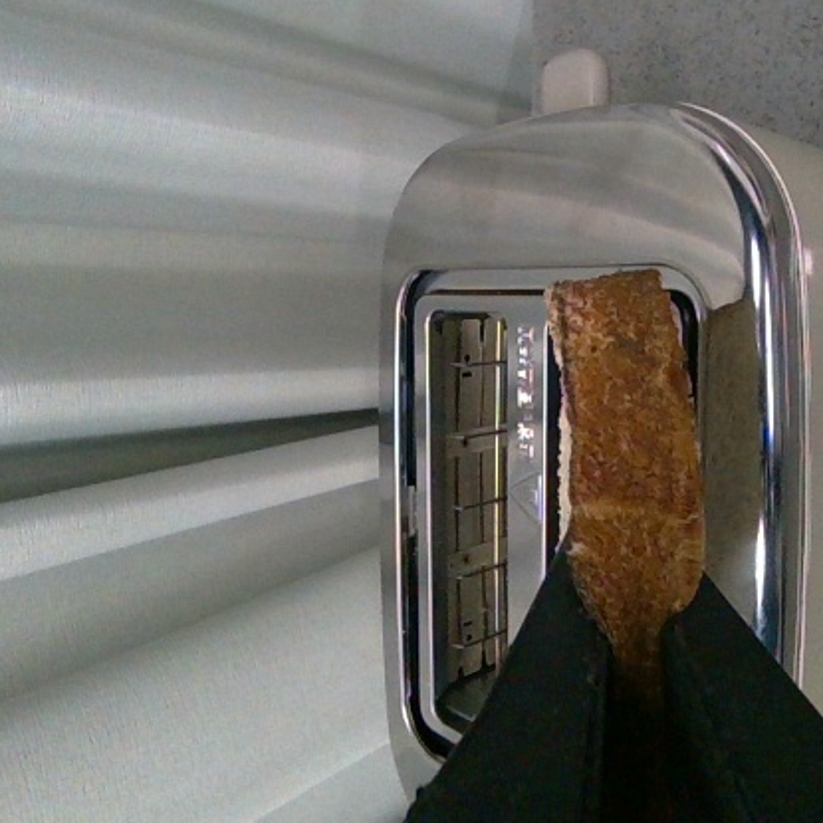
[request] How far back from the lens is the toaster? Use a full sentence.
[reply] The toaster lies at roughly 185mm from the camera.
[request] How far back from the lens is the bread? Use a full sentence.
[reply] The bread lies at roughly 82mm from the camera.
[request] To grasp the bread, what opening width is needed? Use a full sentence.
[reply] The real width of the bread is roughly 14mm.
[request] The bread, length end to end? Use a full sentence.
[reply] Measured end to end, the bread is approximately 46mm.
